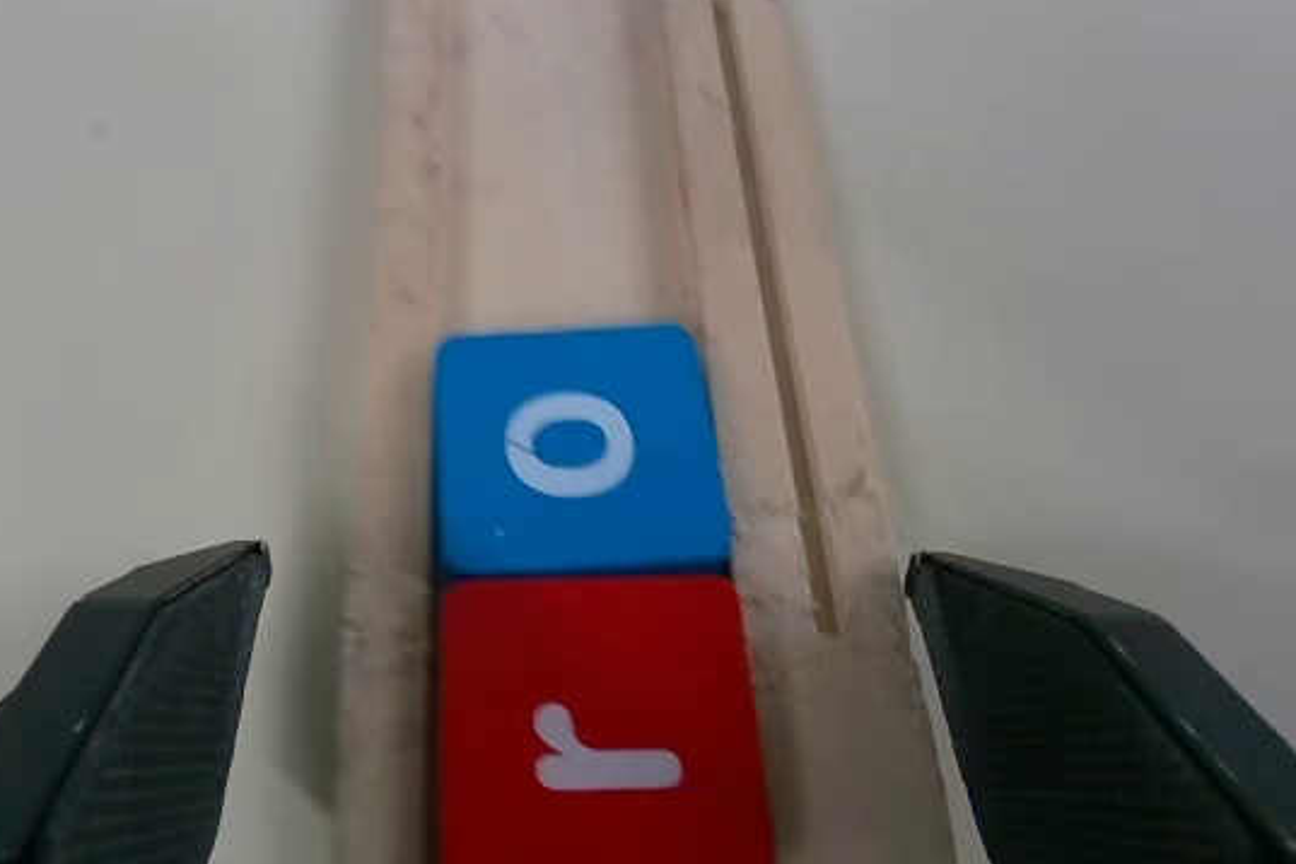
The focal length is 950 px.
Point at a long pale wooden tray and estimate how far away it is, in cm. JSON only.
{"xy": [573, 249], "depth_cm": 12.9}
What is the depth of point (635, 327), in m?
0.111
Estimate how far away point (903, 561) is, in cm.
11.3
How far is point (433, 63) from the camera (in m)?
0.142
